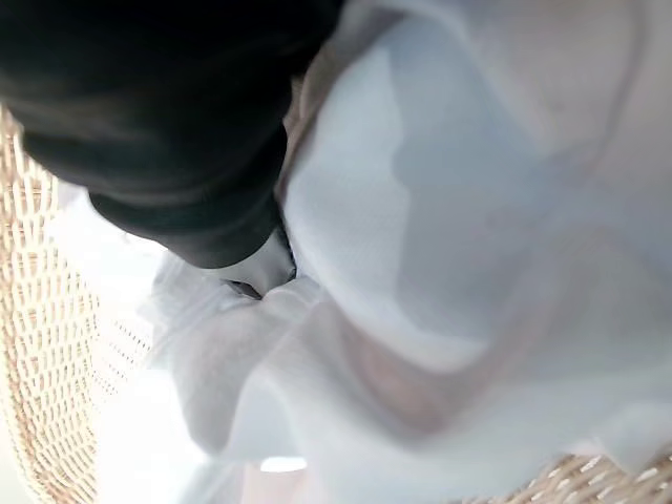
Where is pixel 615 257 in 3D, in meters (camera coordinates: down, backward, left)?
(-0.002, -0.070, -0.062)

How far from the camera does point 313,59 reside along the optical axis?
0.078 meters

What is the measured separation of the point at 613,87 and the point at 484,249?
0.039 meters

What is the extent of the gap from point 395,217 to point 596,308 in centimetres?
4.8

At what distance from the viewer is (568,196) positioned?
7.4 cm

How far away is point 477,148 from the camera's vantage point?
74 millimetres

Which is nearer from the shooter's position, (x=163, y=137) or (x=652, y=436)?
(x=163, y=137)

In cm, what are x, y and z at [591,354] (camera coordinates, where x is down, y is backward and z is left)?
(1.9, -7.3, -6.0)

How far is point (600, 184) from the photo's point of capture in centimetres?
7.1

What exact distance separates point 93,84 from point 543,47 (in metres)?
0.083

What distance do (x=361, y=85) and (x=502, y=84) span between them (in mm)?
29

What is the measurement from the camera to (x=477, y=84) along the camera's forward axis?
7.0cm

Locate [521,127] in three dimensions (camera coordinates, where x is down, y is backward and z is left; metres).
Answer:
(-0.030, -0.071, -0.043)

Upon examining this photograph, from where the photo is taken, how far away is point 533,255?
0.257 feet

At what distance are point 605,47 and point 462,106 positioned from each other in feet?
0.086

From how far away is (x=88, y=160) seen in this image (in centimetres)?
7.3

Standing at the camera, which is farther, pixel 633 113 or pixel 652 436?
pixel 652 436

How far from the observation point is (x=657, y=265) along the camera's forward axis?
66mm

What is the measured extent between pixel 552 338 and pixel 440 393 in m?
0.029

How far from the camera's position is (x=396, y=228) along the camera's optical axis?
81 mm
